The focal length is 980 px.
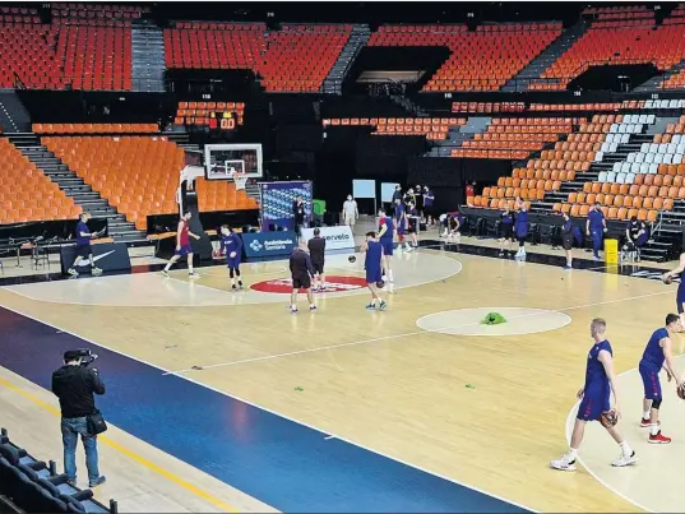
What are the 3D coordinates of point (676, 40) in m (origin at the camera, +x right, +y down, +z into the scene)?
(14.32, -9.29, 41.52)

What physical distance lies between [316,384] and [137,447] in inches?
131

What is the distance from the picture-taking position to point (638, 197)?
30067mm

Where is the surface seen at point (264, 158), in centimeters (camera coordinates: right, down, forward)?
(-309, -390, 3891)

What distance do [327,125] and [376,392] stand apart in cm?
2723

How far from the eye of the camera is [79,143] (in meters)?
36.6

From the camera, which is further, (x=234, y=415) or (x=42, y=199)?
(x=42, y=199)

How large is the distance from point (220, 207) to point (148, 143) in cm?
496

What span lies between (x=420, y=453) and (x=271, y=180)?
2628 cm

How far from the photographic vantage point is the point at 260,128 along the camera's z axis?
39.5 meters

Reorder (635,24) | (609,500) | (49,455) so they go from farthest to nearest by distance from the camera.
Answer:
(635,24) > (49,455) > (609,500)

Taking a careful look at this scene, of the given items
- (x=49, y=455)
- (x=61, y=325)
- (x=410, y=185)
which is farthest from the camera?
(x=410, y=185)

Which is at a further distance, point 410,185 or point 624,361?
point 410,185

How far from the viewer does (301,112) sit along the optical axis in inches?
1598

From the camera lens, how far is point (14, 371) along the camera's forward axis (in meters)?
15.4

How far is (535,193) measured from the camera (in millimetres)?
33235

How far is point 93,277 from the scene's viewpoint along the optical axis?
2542 centimetres

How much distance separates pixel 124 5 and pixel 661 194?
1145 inches

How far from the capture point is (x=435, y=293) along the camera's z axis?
21.8 metres

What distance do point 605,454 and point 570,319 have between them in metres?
8.00

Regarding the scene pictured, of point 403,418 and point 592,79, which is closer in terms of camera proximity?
point 403,418

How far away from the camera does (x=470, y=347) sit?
16399 mm

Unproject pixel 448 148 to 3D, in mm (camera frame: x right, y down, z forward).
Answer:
(4175, -4275, 38460)
